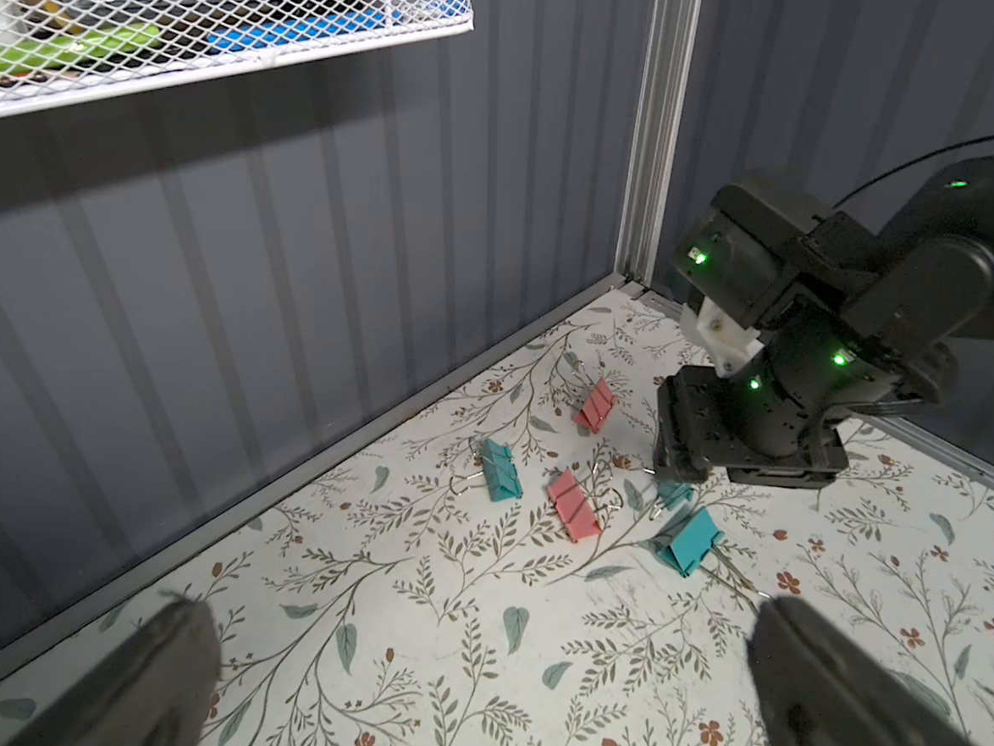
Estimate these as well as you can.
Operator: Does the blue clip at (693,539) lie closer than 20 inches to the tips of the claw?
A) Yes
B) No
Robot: A
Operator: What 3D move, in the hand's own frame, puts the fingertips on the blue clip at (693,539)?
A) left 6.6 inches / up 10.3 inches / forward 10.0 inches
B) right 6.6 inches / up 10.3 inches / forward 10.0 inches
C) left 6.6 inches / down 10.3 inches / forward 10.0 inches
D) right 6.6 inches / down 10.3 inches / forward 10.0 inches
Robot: D
